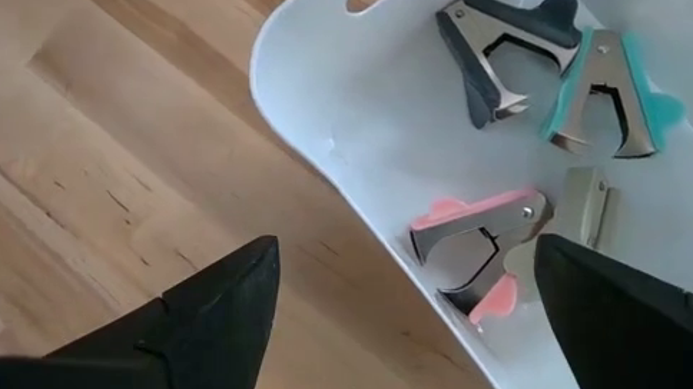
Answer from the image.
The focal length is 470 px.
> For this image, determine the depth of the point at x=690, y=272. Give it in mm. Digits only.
179
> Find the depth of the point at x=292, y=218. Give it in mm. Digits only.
205
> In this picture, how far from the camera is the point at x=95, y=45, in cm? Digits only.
22.1
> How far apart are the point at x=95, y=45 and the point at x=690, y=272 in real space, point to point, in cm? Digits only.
28.0
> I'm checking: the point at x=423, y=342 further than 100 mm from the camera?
Yes.
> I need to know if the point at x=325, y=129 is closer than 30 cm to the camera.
Yes.
